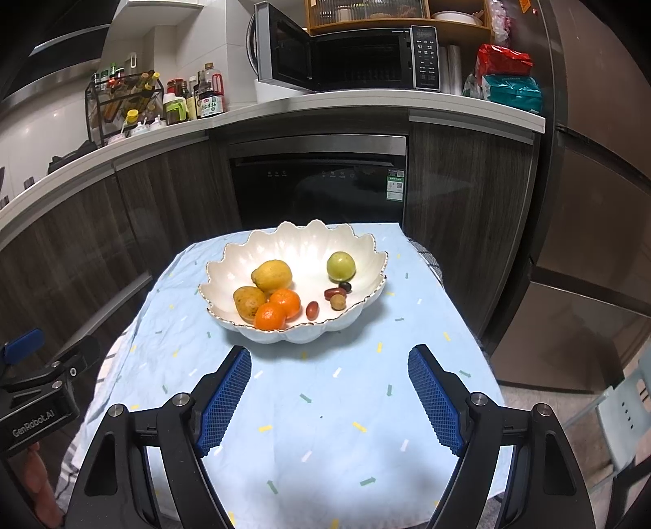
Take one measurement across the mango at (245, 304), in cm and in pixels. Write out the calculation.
True size ≈ 4.7 cm
Edges: (239, 315), (255, 287)
Apparent size = √((255 − 239)² + (315 − 287)²) = 32 px
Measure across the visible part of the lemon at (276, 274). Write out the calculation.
True size ≈ 6.0 cm
Edges: (254, 283), (290, 269)
Apparent size = √((290 − 254)² + (283 − 269)²) = 39 px
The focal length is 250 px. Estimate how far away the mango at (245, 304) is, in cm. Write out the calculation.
Distance from the camera = focal length × true size ÷ apparent size = 250 × 4.7 ÷ 32 = 36.7 cm
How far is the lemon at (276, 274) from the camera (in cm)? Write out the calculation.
Distance from the camera = focal length × true size ÷ apparent size = 250 × 6.0 ÷ 39 = 38.5 cm
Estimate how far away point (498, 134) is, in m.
0.40
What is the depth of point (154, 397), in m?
0.24
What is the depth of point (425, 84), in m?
0.54
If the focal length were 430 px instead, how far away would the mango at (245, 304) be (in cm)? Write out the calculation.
Distance from the camera = focal length × true size ÷ apparent size = 430 × 4.7 ÷ 32 = 63.2 cm
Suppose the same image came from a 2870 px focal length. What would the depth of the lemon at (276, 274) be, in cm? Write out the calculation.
Distance from the camera = focal length × true size ÷ apparent size = 2870 × 6.0 ÷ 39 = 441.5 cm
